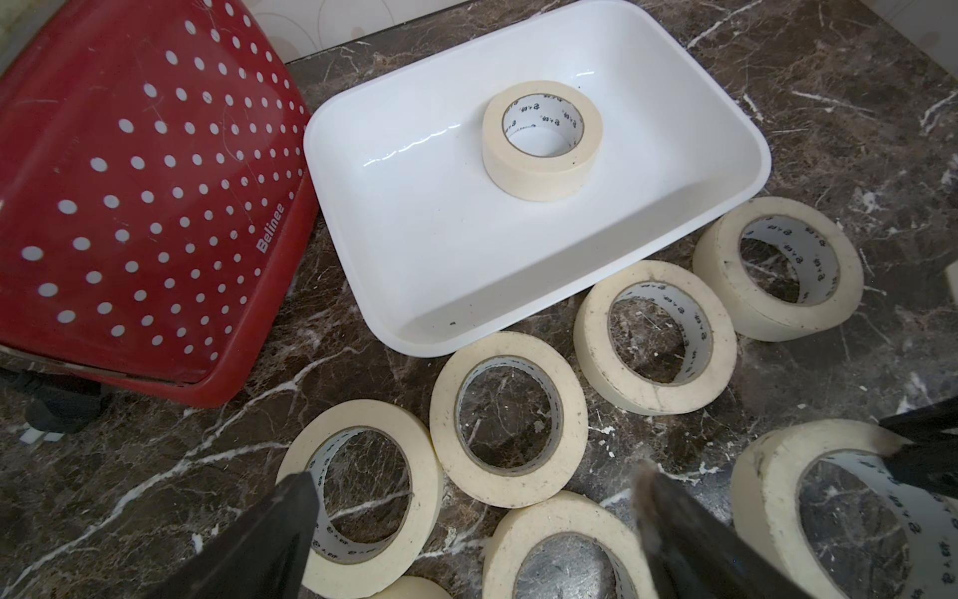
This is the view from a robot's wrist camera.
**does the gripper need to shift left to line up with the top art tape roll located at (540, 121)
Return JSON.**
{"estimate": false}

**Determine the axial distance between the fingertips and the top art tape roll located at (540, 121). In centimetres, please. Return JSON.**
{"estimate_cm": 34.8}

